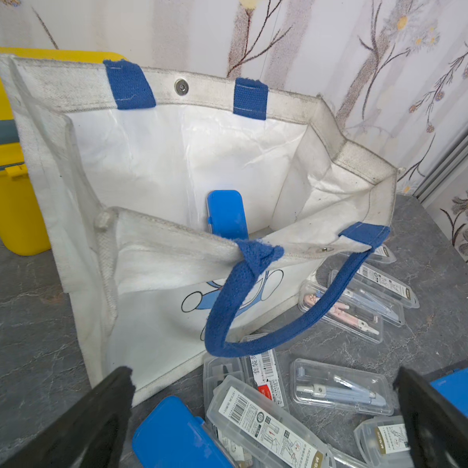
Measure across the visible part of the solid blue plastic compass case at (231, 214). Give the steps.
Physical size ≈ 4.7 cm
Edge pixels: (209, 216), (244, 213)
Size in pixels = √((244 - 209)² + (216 - 213)²) = 35 px
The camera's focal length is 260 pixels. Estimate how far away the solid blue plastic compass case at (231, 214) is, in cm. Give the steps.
Distance from the camera = focal length × physical size / size in pixels = 260 × 4.7 / 35 = 34.9 cm
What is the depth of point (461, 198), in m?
0.713
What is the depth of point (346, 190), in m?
0.302
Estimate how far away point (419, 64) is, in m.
0.533
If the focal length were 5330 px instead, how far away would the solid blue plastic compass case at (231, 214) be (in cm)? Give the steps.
Distance from the camera = focal length × physical size / size in pixels = 5330 × 4.7 / 35 = 715.7 cm
